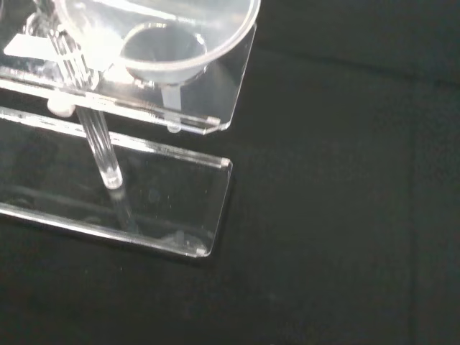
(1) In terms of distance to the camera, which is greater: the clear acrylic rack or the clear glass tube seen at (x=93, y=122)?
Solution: The clear acrylic rack.
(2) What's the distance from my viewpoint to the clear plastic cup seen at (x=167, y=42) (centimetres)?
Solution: 21.7 cm.
